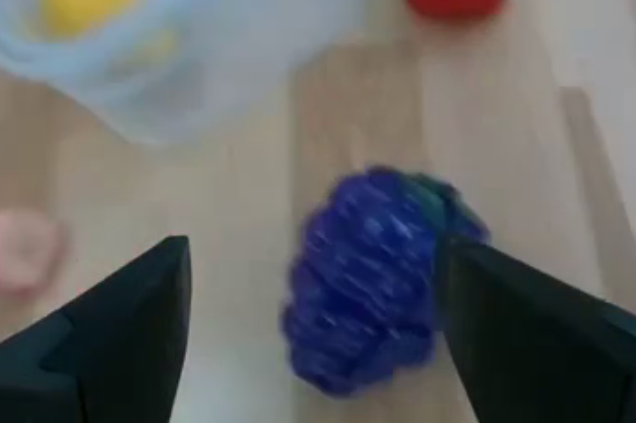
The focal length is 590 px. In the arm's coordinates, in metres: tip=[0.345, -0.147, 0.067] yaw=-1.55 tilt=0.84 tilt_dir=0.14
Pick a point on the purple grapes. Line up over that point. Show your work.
Purple grapes: at (366, 278)
Where the gripper would land: (318, 308)
Gap right in the picture ≈ 0.012 m
Gap up in the picture ≈ 0.006 m
Picture right, in the arm's axes = (cos(yaw), sin(yaw)) = (cos(-1.55), sin(-1.55)) = (0.021, -1.000)
Picture up, in the arm's axes = (-sin(yaw), cos(yaw)) = (1.000, 0.021)
Move = gap right * picture right + gap up * picture up = 0.012 * (0.021, -1.000) + 0.006 * (1.000, 0.021) = (0.006, -0.012) m
Target = tip + move = (0.345, -0.147) + (0.006, -0.012) = (0.351, -0.159) m
Distance to move = sqrt(0.006^2 + (-0.012)^2) = 0.013 m
Lined up to begin with (within 0.02 m)? 0.013 < 0.02, so yes
